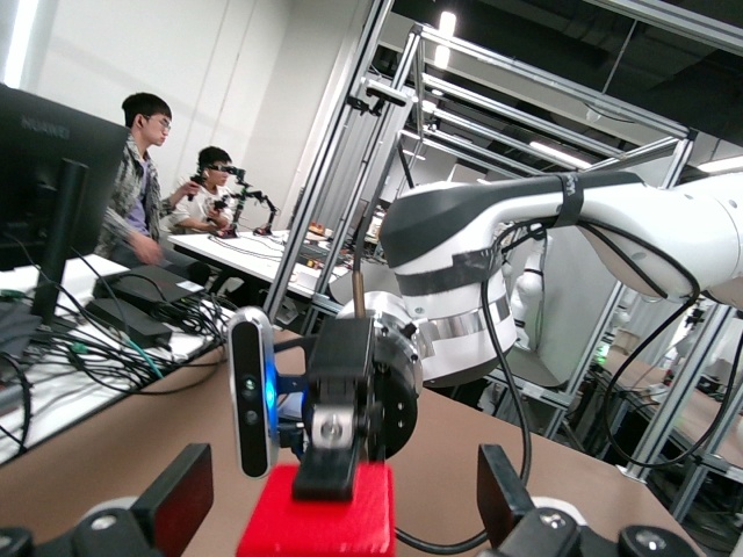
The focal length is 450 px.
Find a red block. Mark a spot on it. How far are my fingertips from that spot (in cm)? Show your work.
Where the fingertips would meet: at (346, 453), depth: about 16.4 cm
Red block: at (285, 527), depth: about 18.0 cm
Ahead = object depth - fingertip depth = 18.0 - 16.4 = 1.6 cm
Right of the fingertips: about -2.6 cm
Down from the fingertips: about 3.6 cm
Straight-line distance = sqrt(ahead^2 + right^2 + down^2) = sqrt(1.6^2 + (-2.6)^2 + 3.6^2) = 4.7 cm
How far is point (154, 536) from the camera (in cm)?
11.0
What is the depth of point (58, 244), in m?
0.839
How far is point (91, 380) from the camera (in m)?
0.778
